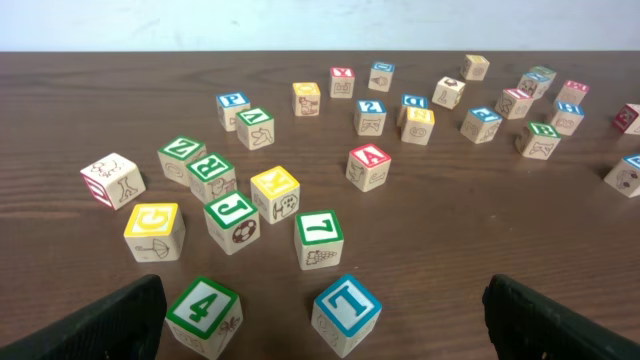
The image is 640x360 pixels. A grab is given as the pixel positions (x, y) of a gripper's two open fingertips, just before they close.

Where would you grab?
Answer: [[336, 189], [395, 162]]

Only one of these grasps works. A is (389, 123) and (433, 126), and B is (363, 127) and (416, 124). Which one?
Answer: A

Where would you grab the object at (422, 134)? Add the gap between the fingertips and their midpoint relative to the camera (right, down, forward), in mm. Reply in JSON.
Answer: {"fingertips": [[392, 133], [438, 137]], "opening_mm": 54, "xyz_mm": [107, -51, 373]}

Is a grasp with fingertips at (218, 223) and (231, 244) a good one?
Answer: No

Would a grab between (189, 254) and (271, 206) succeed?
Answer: No

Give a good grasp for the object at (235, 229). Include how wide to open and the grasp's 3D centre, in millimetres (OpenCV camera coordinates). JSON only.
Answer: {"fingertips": [[196, 236], [268, 236]], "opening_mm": 54, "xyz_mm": [-68, 43, 248]}

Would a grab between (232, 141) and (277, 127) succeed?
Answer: Yes

